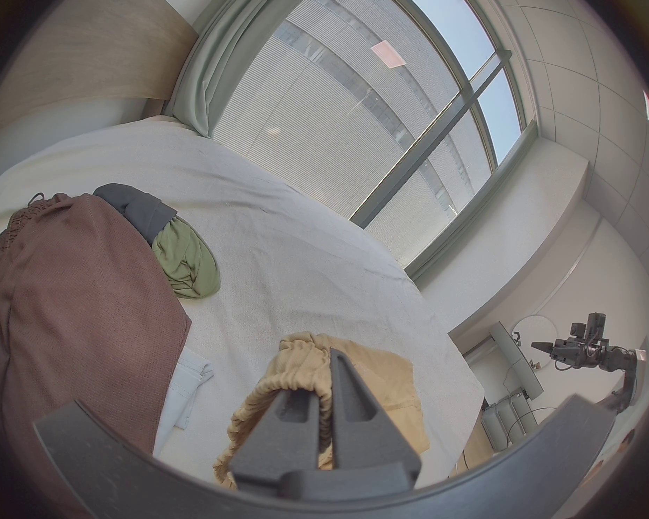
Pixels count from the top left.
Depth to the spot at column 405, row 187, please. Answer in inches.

56.3 inches

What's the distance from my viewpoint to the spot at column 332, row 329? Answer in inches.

14.8 inches

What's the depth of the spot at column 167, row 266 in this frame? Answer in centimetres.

20.1 centimetres

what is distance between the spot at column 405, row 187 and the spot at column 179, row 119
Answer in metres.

1.656 metres

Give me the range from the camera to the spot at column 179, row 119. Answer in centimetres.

61.1 centimetres

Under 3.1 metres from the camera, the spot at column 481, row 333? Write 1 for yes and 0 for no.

1

